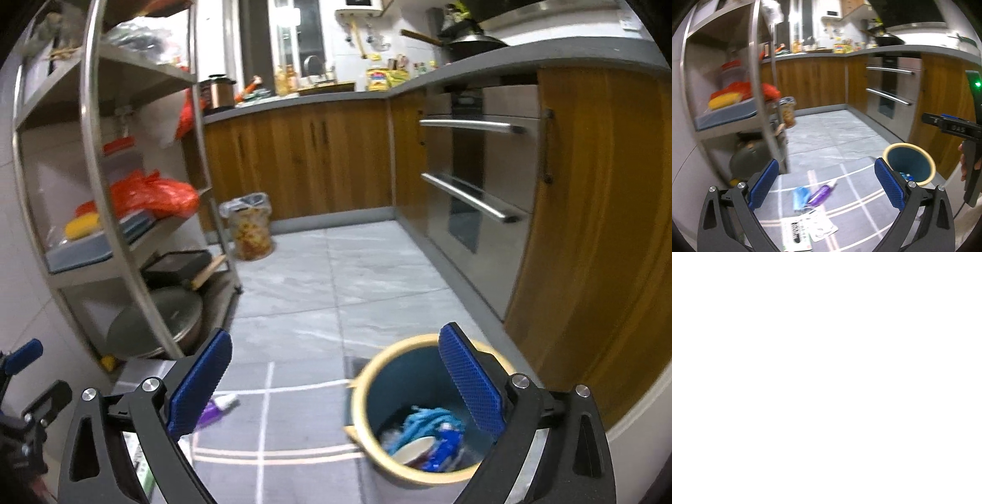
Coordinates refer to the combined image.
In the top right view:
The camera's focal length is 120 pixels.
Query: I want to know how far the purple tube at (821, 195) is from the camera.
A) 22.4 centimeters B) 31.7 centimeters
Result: B)
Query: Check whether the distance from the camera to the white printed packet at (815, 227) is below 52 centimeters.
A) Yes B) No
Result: A)
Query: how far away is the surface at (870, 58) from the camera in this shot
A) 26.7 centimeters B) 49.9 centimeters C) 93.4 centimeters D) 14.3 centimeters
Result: C)
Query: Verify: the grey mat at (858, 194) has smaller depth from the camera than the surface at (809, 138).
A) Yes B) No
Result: A)
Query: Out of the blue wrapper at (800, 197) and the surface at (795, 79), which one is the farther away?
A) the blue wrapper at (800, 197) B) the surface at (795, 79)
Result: B)
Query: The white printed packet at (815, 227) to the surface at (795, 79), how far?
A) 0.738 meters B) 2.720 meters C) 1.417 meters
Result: C)
